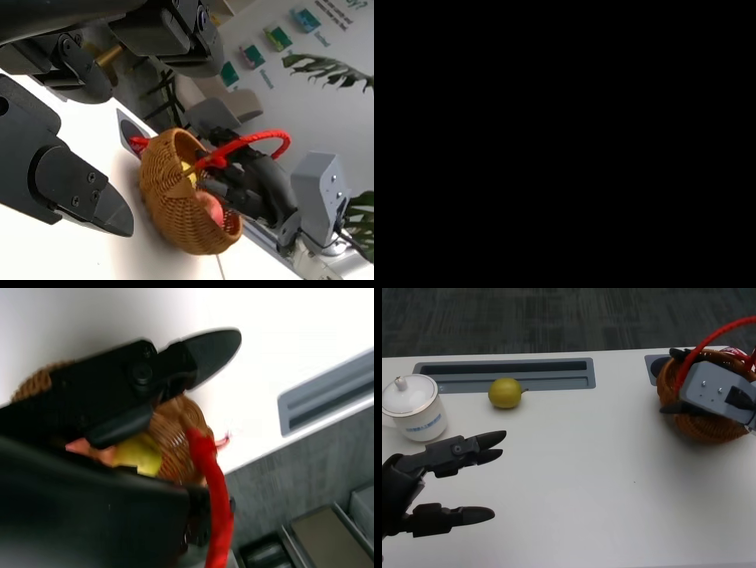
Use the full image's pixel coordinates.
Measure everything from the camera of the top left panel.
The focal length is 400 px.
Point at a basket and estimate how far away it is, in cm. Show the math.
Location: (184, 194)
Opposite edges: (154, 137), (215, 254)
Apparent size = sqrt((215 - 154)^2 + (254 - 137)^2) = 132 px
Real size ≈ 17.8 cm
Distance from the camera = focal length * real size / apparent size = 400 * 17.8 / 132 = 53.9 cm
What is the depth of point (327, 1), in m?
3.40
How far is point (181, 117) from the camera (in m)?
3.34
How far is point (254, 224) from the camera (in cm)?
98.2
